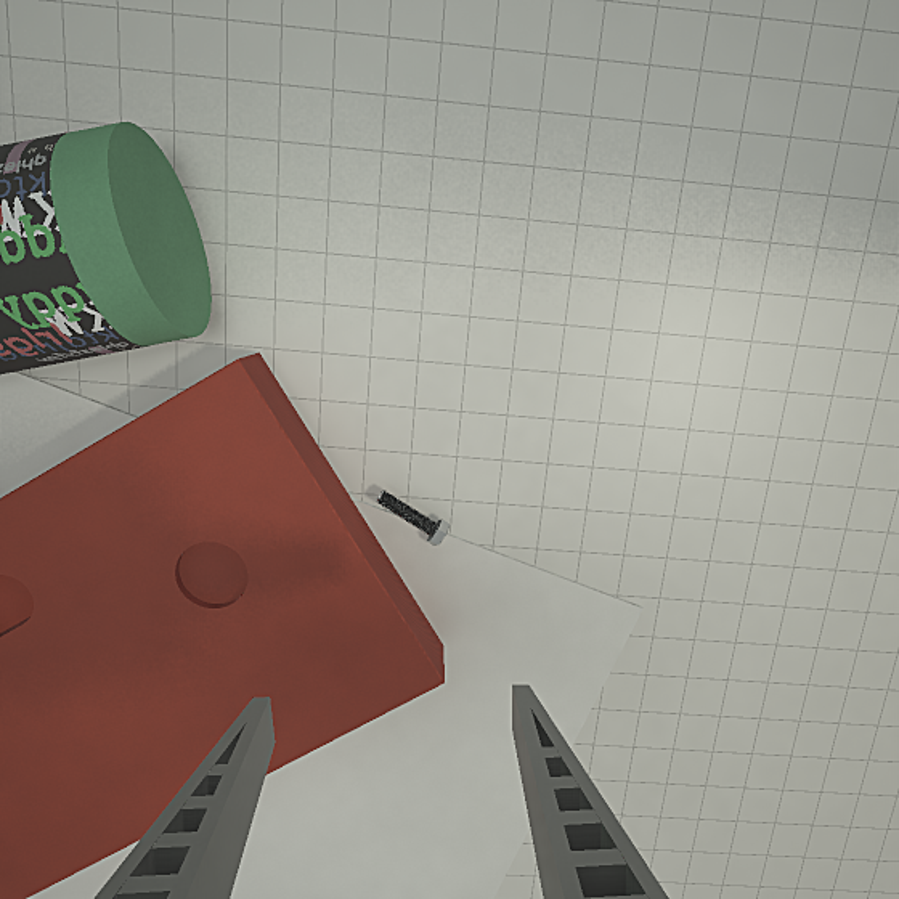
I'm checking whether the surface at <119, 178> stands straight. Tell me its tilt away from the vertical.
0 degrees
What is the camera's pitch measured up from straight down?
13 degrees
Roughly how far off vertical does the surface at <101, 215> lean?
86 degrees
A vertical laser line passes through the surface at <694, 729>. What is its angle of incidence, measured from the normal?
0 degrees
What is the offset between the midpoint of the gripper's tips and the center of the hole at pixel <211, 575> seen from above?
68 millimeters
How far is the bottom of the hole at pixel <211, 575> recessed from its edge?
4 millimeters
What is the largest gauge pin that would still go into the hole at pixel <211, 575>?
25 millimeters
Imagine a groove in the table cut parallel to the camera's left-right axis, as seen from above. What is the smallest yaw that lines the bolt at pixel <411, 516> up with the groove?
34 degrees
